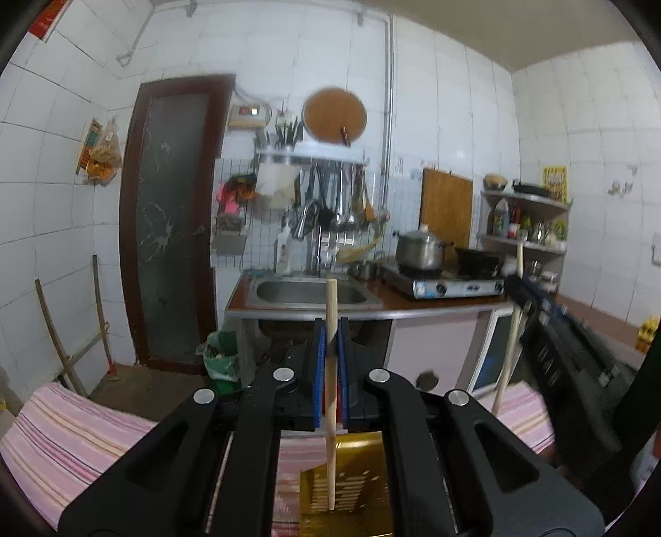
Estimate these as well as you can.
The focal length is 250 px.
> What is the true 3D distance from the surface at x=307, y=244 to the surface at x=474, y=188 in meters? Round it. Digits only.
1.3
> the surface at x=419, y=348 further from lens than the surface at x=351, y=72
no
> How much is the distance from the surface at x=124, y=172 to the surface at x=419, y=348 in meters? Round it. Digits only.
1.9
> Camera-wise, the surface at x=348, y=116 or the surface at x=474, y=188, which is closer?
surface at x=348, y=116
